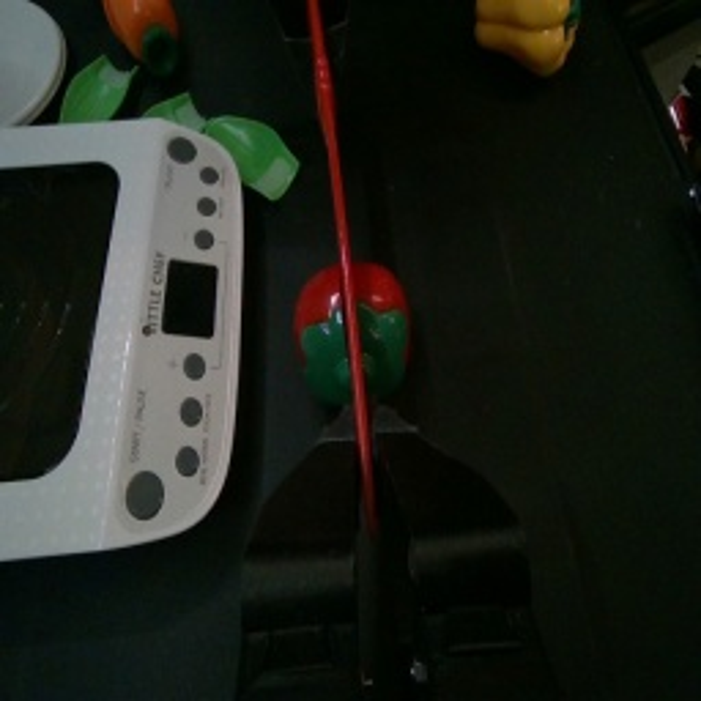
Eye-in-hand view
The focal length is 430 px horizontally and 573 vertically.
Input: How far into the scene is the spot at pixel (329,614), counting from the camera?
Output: 7.1 cm
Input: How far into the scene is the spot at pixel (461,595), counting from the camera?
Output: 7.2 cm
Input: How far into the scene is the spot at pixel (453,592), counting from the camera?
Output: 7.2 cm
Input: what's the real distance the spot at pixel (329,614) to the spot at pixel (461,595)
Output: 2.2 cm
